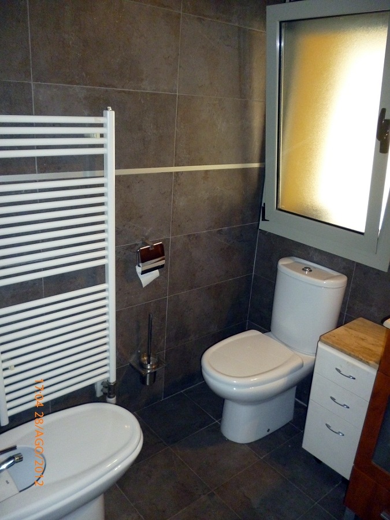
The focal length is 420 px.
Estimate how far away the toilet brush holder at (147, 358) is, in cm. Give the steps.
Edge pixels: (151, 313), (146, 386)
Real size ≈ 34.6 cm
Size in pixels = √((151 - 146)² + (386 - 313)²) = 73 px
Depth = focal length × real size / size in pixels = 420 × 34.6 / 73 = 199.1 cm
